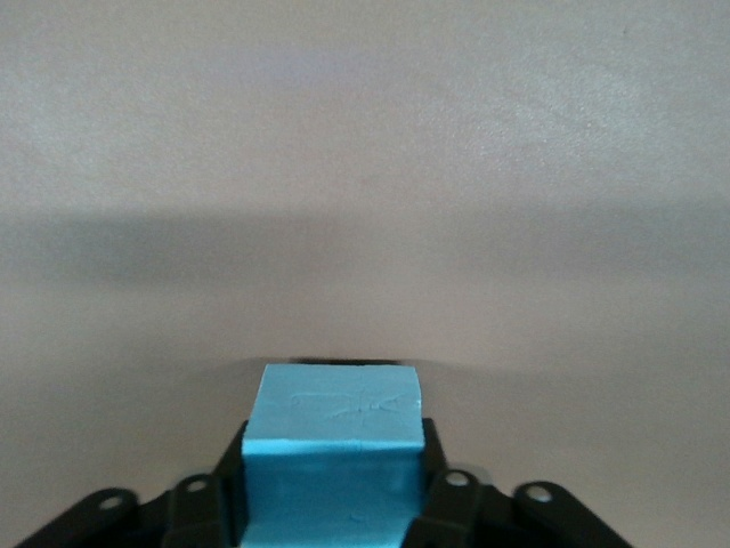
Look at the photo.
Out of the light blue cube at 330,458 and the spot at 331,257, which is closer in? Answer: Going with the light blue cube at 330,458.
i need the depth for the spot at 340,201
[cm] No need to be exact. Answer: I'd say 18 cm.
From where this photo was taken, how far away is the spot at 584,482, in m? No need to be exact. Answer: The depth is 0.21 m.
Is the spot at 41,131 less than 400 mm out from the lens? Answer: yes
